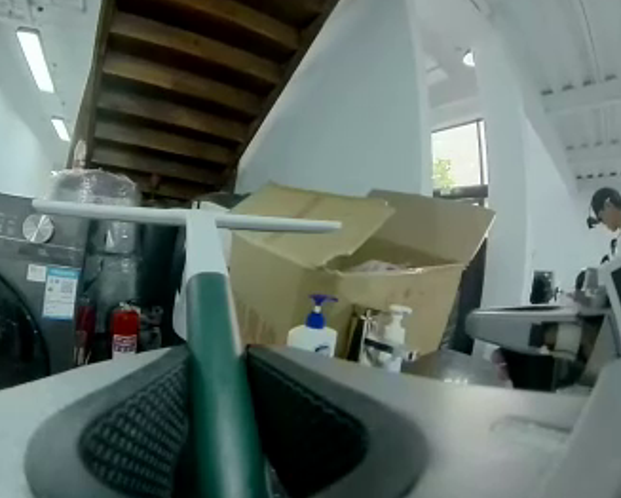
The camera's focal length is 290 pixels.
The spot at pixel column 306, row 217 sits 32 inches from the camera.
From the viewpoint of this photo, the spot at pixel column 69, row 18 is 47 inches away.
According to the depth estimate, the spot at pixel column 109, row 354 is 44 inches from the camera.
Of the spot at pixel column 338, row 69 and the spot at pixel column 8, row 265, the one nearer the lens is the spot at pixel column 8, row 265.
